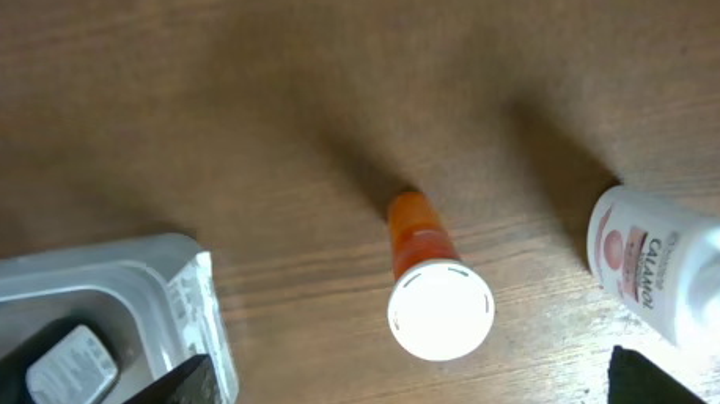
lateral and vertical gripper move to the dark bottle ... 17.0 centimetres left and 11.4 centimetres down
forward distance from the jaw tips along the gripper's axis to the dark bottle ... 11.1 centimetres
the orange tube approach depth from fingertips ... 10.3 centimetres
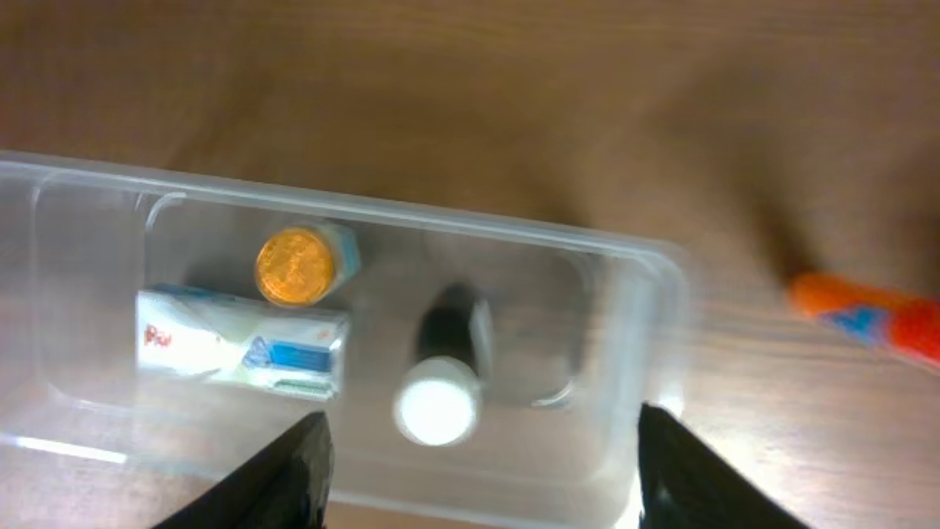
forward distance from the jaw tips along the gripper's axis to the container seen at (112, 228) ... 21.2 centimetres
